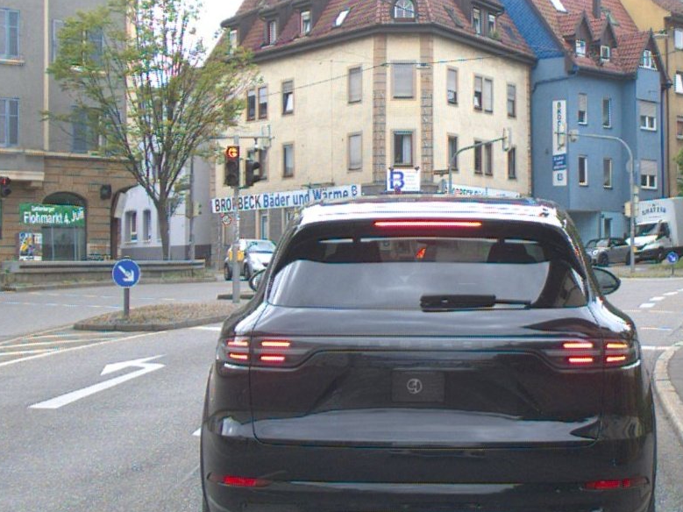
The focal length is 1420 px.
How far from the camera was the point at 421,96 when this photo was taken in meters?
69.0

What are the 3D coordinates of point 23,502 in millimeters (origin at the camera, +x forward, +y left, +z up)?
(8012, 1772, -1309)

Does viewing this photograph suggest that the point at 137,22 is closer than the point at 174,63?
No

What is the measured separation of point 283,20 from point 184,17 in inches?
1058

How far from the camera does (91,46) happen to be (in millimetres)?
51005

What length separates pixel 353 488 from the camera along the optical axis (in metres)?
5.62

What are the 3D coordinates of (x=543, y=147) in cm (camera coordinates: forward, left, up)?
(7824, -1121, 573)

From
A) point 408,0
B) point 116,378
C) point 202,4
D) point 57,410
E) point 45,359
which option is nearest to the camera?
point 57,410

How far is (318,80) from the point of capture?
72918 mm

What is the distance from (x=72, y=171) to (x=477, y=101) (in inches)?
987

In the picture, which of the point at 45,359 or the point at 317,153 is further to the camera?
the point at 317,153

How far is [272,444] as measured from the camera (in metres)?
5.69

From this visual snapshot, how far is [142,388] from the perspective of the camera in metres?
13.3

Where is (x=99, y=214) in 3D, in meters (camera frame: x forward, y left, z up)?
(57.49, 9.73, 1.59)

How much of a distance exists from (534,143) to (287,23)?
15.0 m

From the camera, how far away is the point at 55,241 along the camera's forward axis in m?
46.2

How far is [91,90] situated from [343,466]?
158 ft

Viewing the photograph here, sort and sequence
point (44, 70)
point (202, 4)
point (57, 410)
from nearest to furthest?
1. point (57, 410)
2. point (202, 4)
3. point (44, 70)

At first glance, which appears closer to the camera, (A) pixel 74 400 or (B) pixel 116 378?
(A) pixel 74 400

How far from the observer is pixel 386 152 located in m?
68.9

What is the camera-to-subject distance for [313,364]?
563 cm

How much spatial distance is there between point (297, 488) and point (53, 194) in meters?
52.0

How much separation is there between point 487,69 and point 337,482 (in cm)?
6970
